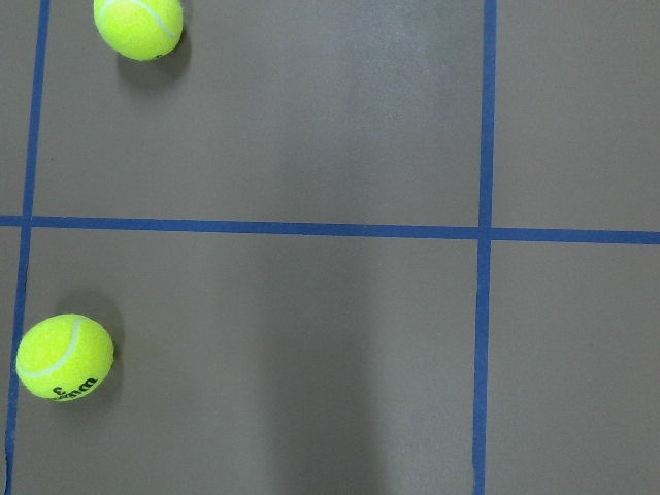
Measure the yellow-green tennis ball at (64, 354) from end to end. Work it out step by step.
Physical size ≈ 6.6 cm
Opposite edges: (64, 315), (64, 400)
Size in pixels = 400 − 315 = 85 px
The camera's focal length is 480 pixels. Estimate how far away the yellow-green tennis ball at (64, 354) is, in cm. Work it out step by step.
Distance = focal length × physical size ÷ size in pixels = 480 × 6.6 ÷ 85 = 37.3 cm
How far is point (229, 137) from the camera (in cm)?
41.3
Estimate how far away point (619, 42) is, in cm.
37.7
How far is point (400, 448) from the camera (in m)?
0.385
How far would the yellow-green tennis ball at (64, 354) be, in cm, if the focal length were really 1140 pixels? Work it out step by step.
Distance = focal length × physical size ÷ size in pixels = 1140 × 6.6 ÷ 85 = 88.5 cm
